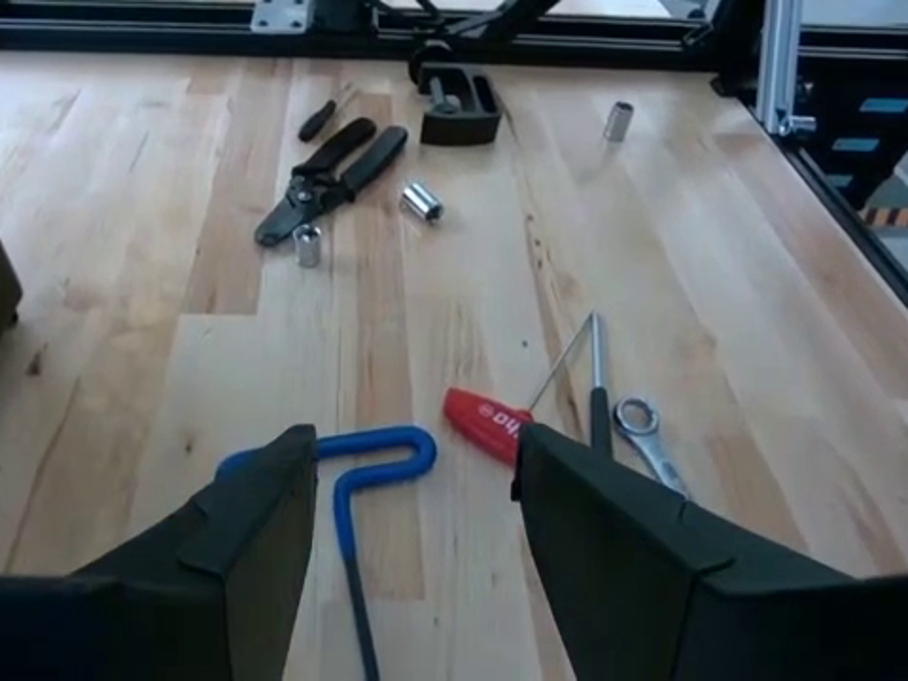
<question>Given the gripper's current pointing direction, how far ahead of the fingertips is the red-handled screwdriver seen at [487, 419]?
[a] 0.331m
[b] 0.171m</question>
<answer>[b]</answer>
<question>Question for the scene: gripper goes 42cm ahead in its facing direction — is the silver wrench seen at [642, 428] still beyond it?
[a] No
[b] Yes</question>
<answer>[a]</answer>
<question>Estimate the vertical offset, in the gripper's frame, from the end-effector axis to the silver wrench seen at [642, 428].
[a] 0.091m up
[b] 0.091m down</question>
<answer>[b]</answer>
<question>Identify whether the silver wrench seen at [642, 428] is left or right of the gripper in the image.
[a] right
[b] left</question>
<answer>[a]</answer>
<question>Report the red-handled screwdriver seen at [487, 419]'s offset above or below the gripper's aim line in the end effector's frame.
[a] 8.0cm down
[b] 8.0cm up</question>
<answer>[a]</answer>
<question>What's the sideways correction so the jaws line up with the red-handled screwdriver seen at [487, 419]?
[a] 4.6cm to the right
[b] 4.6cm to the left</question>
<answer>[a]</answer>
